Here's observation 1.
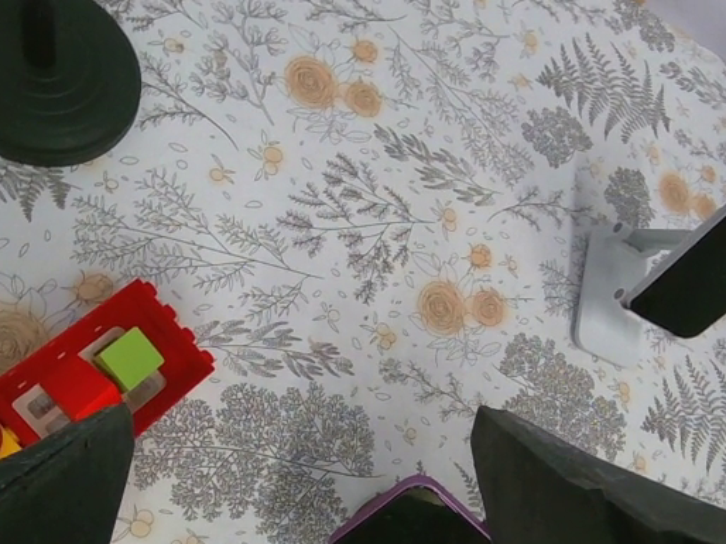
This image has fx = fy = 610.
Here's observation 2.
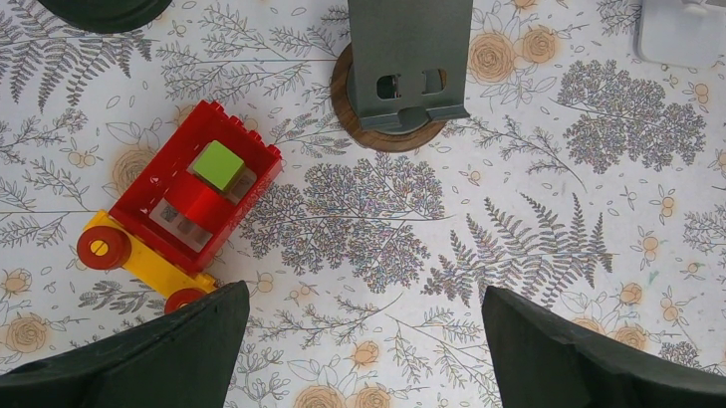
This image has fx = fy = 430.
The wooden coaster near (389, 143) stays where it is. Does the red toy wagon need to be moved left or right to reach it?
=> right
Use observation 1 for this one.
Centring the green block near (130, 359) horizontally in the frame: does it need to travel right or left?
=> right
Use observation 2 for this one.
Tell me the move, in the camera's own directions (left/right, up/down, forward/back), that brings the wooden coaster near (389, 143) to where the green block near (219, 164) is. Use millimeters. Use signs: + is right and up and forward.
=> [-117, -22, -35]
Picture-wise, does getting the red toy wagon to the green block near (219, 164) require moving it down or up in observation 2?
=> up
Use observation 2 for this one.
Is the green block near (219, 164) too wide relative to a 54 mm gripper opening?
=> no
